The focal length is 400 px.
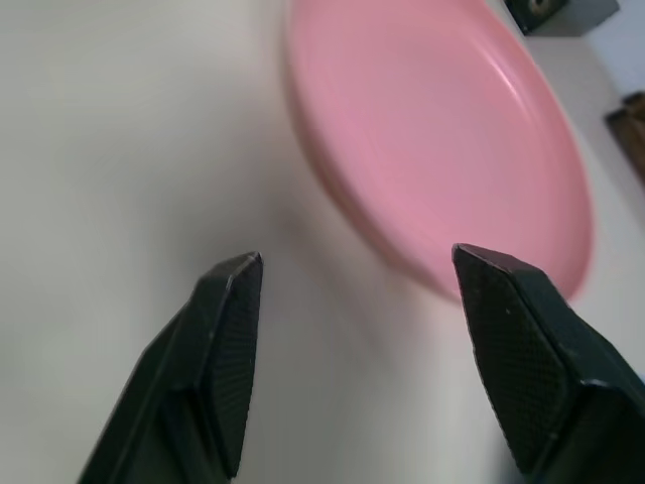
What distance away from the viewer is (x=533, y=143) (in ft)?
0.841

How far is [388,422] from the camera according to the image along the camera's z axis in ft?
0.408

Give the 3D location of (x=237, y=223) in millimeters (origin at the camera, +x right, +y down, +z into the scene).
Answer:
(-25, -5, 124)

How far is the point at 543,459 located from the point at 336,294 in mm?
77

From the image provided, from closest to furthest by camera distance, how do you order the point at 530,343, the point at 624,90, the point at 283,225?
the point at 530,343, the point at 283,225, the point at 624,90

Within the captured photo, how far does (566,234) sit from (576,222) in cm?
1.3

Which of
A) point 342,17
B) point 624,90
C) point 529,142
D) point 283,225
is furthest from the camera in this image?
point 624,90

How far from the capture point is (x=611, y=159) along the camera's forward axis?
0.372 meters

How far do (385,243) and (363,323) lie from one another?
3.1 centimetres

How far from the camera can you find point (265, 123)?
0.477ft

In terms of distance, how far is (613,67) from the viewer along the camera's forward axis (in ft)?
1.535

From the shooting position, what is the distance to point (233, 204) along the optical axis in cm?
12.6

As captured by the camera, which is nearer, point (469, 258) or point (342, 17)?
point (469, 258)

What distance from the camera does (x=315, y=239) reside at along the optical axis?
13.8cm

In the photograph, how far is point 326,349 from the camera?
0.122 metres

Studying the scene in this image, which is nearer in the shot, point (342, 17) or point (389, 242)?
point (389, 242)

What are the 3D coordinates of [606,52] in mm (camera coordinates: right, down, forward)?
(344, -221, 466)

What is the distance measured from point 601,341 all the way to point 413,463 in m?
0.083

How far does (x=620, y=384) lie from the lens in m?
0.056

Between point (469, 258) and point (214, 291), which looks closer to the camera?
point (214, 291)

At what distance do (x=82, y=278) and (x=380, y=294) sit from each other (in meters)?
0.093

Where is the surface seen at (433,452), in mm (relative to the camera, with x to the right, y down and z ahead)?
(38, 69, 128)

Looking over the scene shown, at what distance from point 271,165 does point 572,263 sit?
170mm
